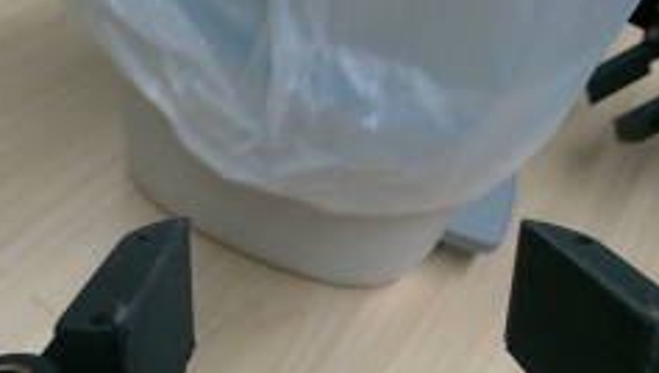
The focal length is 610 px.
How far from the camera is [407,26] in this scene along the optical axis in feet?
0.575

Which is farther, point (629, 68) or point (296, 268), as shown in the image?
point (629, 68)

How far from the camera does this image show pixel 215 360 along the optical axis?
267 mm

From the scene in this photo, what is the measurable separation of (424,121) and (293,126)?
41 mm

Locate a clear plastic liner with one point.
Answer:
(335, 57)

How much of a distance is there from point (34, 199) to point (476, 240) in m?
0.229

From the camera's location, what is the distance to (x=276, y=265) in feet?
1.012

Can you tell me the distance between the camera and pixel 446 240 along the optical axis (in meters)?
0.323

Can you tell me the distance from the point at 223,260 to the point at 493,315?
145 millimetres

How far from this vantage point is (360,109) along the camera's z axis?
0.186 metres

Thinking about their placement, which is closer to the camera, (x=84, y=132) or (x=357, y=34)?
(x=357, y=34)

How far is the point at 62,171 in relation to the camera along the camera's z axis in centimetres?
31.8

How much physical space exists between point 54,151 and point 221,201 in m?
0.112

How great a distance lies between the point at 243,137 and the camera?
195mm

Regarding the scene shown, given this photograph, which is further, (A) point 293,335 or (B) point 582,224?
(B) point 582,224

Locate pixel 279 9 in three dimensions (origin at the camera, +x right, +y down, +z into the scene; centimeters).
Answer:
(-1.4, -4.8, 16.9)

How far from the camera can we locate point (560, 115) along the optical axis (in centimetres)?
24.9

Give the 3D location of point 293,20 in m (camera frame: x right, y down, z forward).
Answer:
(-0.010, -0.046, 0.171)
